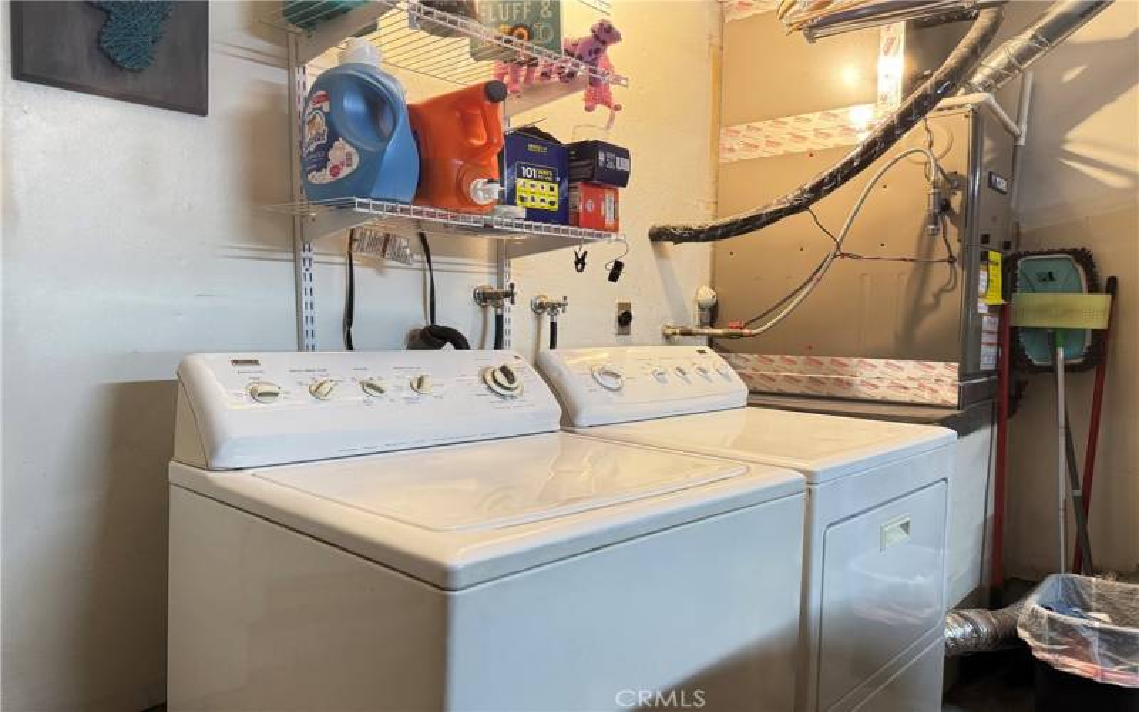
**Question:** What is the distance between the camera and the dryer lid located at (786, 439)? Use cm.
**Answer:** About 170.1cm from the camera.

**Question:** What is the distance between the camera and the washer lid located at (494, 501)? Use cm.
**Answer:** About 122.0cm from the camera.

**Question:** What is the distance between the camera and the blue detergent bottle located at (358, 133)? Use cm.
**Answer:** About 151.4cm from the camera.

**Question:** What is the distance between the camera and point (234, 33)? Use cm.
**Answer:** About 159.2cm from the camera.

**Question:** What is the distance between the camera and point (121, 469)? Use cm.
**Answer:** About 149.3cm from the camera.

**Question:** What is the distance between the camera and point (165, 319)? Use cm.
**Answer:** About 153.0cm from the camera.

